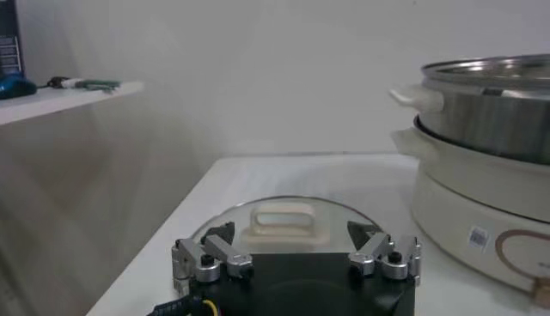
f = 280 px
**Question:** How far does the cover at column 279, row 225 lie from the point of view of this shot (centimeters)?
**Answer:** That's 36.9 centimeters.

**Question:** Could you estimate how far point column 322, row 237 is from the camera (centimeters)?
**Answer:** Approximately 36.0 centimeters.

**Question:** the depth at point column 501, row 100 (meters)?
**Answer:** Estimated at 0.250 meters.

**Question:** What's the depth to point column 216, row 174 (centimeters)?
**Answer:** I'd say 62.9 centimeters.

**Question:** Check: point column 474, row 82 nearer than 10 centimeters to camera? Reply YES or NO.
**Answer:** NO

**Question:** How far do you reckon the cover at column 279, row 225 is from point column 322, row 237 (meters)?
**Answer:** It's about 0.057 meters.

